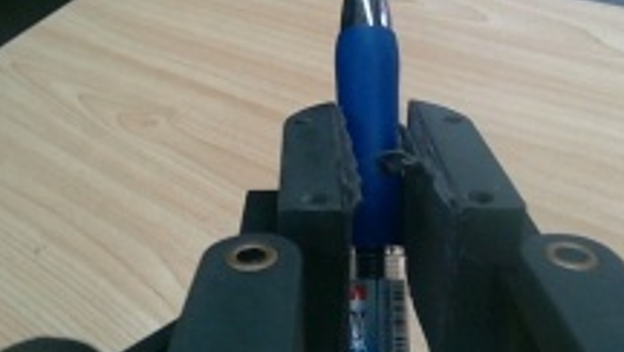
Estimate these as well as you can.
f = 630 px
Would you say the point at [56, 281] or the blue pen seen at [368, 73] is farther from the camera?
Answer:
I think the point at [56, 281].
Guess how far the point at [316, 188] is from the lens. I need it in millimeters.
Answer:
Estimated at 78 millimeters.
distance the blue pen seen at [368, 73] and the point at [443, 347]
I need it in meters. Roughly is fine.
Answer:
0.04 meters or so.
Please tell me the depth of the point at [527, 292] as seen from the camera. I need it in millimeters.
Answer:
Maybe 68 millimeters.
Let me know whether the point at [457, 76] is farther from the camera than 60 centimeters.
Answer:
No
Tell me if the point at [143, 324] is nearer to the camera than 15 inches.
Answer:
Yes
